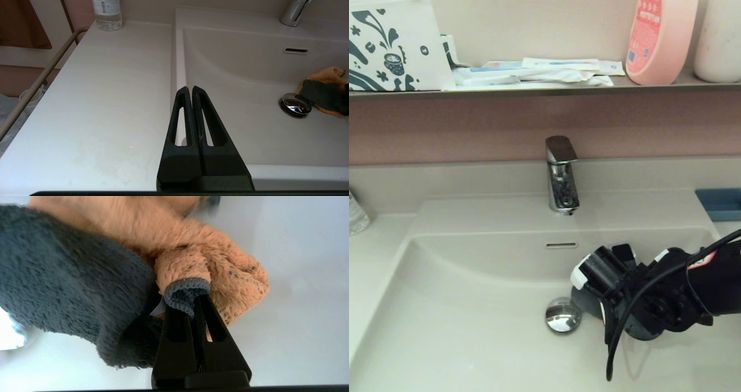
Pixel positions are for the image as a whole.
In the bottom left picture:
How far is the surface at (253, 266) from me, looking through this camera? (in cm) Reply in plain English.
Looking through the camera, the surface at (253, 266) is about 12.8 centimeters away.
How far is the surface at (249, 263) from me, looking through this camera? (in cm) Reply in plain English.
Looking through the camera, the surface at (249, 263) is about 12.7 centimeters away.
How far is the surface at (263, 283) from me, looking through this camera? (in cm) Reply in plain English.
Looking through the camera, the surface at (263, 283) is about 13.1 centimeters away.
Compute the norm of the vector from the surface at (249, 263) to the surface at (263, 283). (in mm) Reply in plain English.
Taking depth into account, the surface at (249, 263) and the surface at (263, 283) are 19 millimeters apart.
